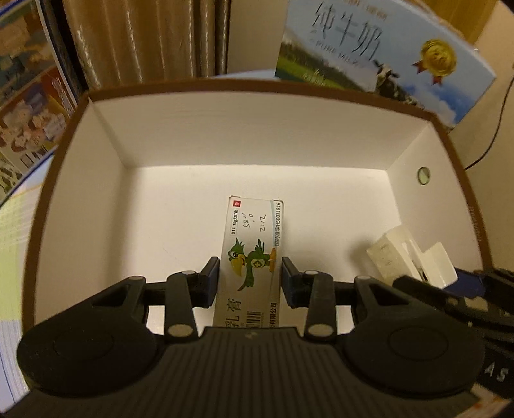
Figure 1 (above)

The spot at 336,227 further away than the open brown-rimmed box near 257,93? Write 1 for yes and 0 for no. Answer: 1
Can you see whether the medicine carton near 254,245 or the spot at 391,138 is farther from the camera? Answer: The spot at 391,138
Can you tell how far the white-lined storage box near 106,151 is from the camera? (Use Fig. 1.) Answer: 198 mm
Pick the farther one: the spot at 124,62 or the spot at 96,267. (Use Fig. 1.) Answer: The spot at 124,62
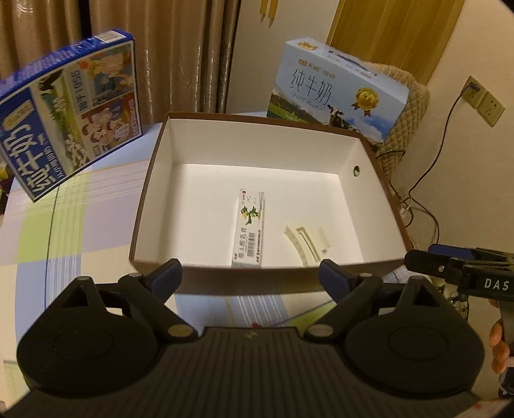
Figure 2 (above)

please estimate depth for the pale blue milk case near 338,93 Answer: 419 mm
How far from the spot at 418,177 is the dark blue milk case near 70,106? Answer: 1084 mm
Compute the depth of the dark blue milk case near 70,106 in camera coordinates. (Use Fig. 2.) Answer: 281 mm
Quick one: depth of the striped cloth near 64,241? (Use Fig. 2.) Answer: 301 mm
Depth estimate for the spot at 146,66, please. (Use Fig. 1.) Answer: 1021 mm
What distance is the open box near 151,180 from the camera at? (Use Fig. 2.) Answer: 275 mm
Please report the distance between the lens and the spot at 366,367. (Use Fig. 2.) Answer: 43 mm
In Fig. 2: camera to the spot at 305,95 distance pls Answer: 466 mm
